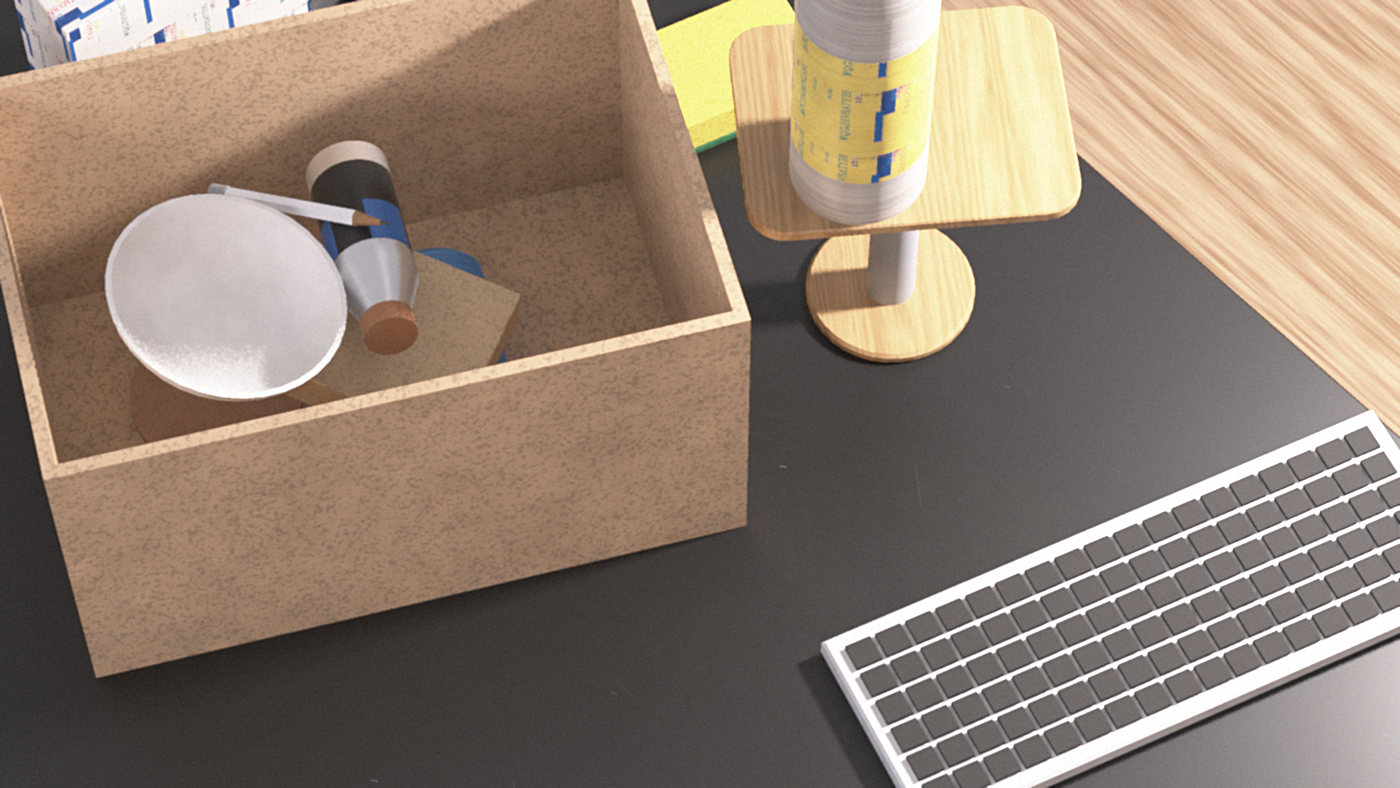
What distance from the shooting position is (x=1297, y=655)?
2310mm

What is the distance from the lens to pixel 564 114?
2423mm

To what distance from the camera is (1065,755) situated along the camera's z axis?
7.471ft

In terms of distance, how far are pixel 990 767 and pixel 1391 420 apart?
0.98 meters

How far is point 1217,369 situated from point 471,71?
0.47 m

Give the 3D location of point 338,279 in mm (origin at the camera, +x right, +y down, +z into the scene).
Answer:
(-199, -63, 2262)

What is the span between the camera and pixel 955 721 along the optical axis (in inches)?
89.95

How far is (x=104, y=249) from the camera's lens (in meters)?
2.41

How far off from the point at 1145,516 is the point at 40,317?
2.172ft

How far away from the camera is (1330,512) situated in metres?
2.35

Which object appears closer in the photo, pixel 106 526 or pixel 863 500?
pixel 106 526

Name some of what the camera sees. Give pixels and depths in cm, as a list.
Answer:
- keyboard (1137, 621): 232.1 cm
- bottle (368, 249): 226.1 cm

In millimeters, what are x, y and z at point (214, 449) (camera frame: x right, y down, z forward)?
(-254, 29, 2149)

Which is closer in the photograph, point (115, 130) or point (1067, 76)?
point (115, 130)

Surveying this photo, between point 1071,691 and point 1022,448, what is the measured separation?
17.0cm

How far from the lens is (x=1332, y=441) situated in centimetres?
238.0

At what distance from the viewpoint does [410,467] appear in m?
2.22

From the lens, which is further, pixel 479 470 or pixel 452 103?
pixel 452 103
